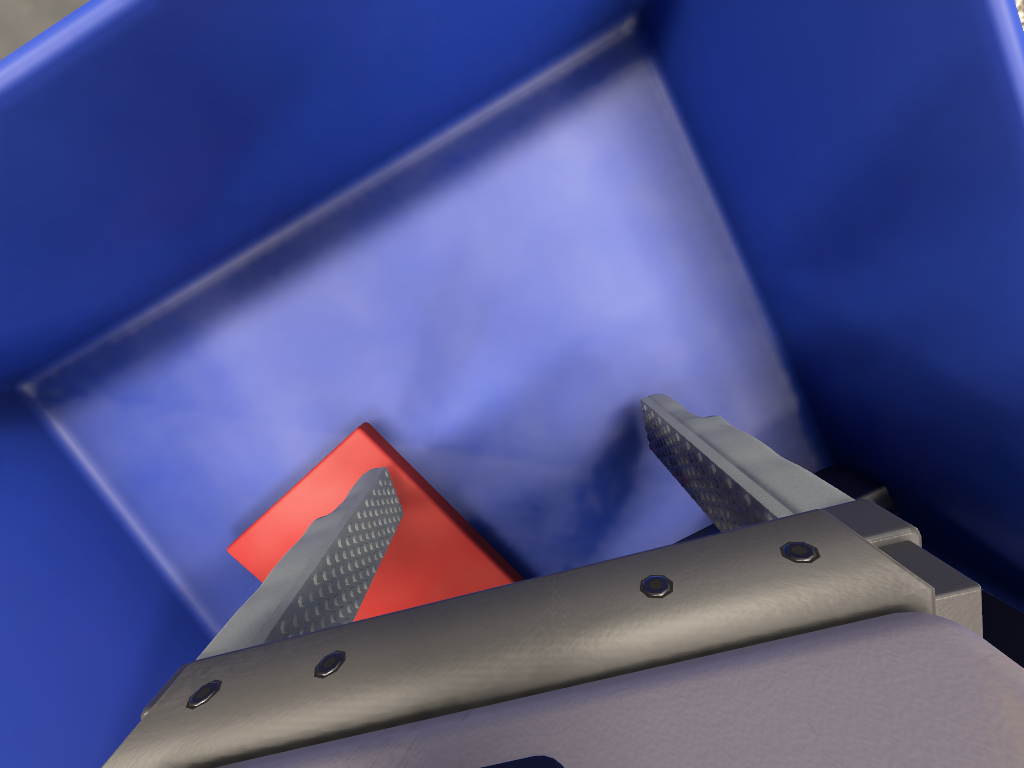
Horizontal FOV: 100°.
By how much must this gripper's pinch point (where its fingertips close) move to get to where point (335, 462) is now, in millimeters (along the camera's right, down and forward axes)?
(-83, 4, 12)

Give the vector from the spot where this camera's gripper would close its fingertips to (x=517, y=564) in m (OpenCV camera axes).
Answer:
(0.000, 0.061, 0.037)

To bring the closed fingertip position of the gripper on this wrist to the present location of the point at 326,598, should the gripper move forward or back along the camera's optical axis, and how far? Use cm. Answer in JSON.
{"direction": "back", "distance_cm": 6.5}

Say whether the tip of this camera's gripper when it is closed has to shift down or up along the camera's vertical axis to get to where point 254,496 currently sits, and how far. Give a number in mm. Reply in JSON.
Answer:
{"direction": "down", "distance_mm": 24}

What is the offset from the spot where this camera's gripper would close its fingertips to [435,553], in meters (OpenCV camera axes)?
(-0.039, 0.049, 0.021)

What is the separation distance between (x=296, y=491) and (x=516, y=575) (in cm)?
11.3

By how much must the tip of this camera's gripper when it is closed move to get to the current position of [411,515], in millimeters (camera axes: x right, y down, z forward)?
(-50, 30, 17)

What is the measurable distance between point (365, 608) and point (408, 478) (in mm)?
70

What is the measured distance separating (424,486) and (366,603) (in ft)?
0.213

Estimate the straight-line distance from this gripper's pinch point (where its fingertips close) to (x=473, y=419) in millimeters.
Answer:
34

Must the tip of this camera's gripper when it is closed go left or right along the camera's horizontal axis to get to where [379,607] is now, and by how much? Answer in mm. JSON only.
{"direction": "left", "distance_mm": 67}

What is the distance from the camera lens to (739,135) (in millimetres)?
157

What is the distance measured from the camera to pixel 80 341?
19.1 cm

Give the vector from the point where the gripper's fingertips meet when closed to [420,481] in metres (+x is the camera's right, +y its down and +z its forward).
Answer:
(-0.046, 0.015, 0.021)

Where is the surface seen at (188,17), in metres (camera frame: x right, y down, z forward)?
(-0.064, -0.072, 0.084)

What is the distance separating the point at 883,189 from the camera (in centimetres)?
11.7

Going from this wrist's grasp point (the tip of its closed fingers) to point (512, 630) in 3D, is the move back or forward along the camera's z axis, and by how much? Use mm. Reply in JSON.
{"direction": "back", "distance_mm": 122}

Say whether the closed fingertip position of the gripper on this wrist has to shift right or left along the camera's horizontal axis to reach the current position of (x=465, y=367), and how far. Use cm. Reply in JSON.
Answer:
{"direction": "left", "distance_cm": 2.5}

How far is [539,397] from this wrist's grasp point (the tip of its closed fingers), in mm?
35

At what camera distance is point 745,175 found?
0.541 feet
